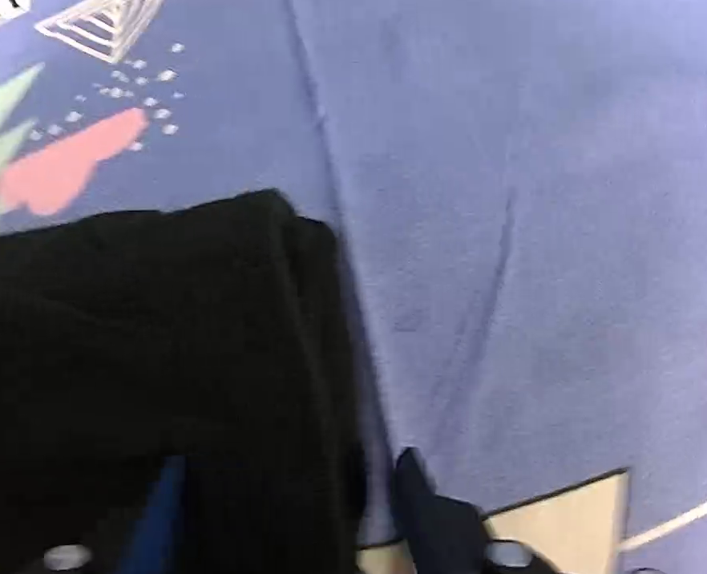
Operator: How much distance separates the camera from the spot at (175, 150)? I need it in cm.
Robot: Estimated at 18.2 cm.
Operator: How much distance separates the camera from the spot at (432, 540)? I need it in cm.
Robot: Estimated at 8.5 cm.
Operator: How much distance separates the camera from the bed @ (502, 134)? I need it in cm.
Robot: Estimated at 17.3 cm.
Operator: How much distance separates the camera from the spot at (537, 411)? I need it in cm.
Robot: Estimated at 13.3 cm.
Operator: How much distance separates the camera from the spot at (555, 330)? I need it in cm.
Robot: Estimated at 14.3 cm.
Operator: How much distance separates the camera from the spot at (494, 345)? I need it in cm.
Robot: Estimated at 14.2 cm.
Operator: If I drew a straight line from the spot at (432, 540) to the bed @ (502, 134), how long would it be? I need it in cm.
Robot: Around 14.2 cm, point to point.
Operator: How far is the spot at (473, 161) from where the picture was taken? I need it in cm.
Robot: I'd say 16.9 cm.
